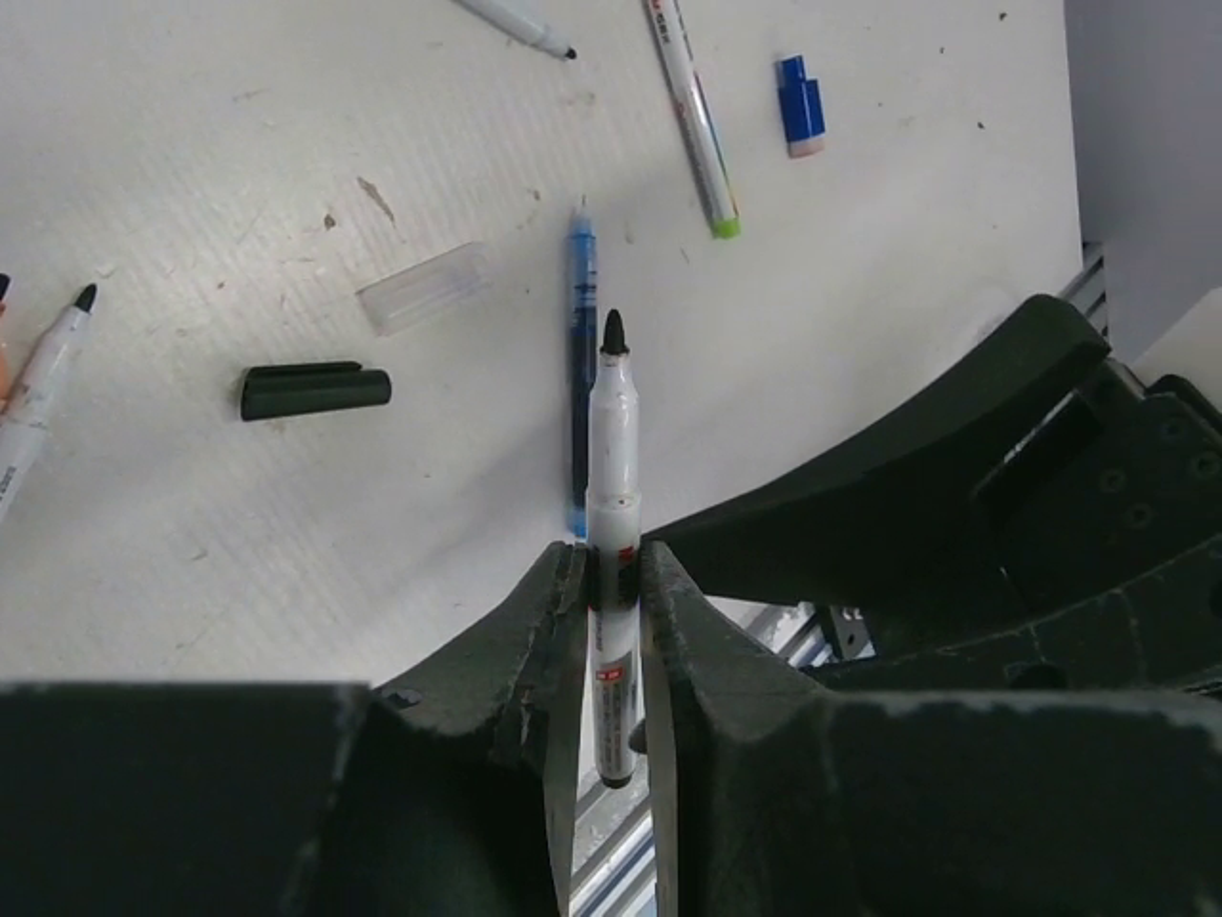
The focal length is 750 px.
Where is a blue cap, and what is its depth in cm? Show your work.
Pixel: (799, 94)
Edges: (792, 59), (806, 140)
Span in the image = sqrt((806 - 792)**2 + (140 - 59)**2) = 82 px
Actual span ~ 3.3 cm
Distance from the camera = focal length * actual span / span in the image = 750 * 3.3 / 82 = 30.2 cm
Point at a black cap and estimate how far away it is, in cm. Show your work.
Pixel: (308, 386)
Edges: (240, 395), (388, 377)
Span in the image = sqrt((388 - 240)**2 + (395 - 377)**2) = 149 px
Actual span ~ 4.1 cm
Distance from the camera = focal length * actual span / span in the image = 750 * 4.1 / 149 = 20.6 cm
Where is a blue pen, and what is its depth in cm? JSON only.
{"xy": [583, 249], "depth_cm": 26.4}
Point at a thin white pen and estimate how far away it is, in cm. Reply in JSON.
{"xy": [31, 400], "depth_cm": 17.1}
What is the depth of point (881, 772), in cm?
3.1
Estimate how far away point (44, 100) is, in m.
0.171
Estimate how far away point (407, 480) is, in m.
0.241
